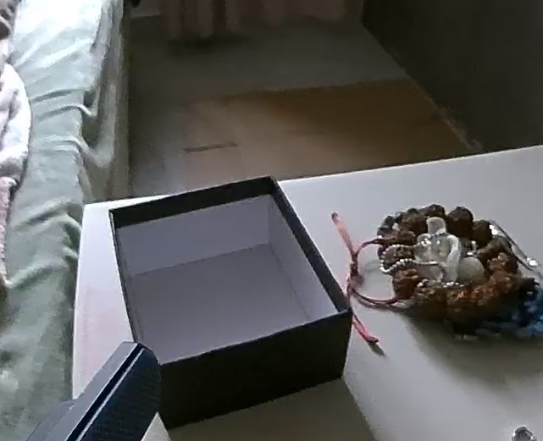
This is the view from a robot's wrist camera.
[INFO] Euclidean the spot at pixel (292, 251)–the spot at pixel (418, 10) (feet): 4.2
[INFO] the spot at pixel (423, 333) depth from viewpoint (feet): 1.0
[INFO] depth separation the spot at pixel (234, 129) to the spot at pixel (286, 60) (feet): 0.9
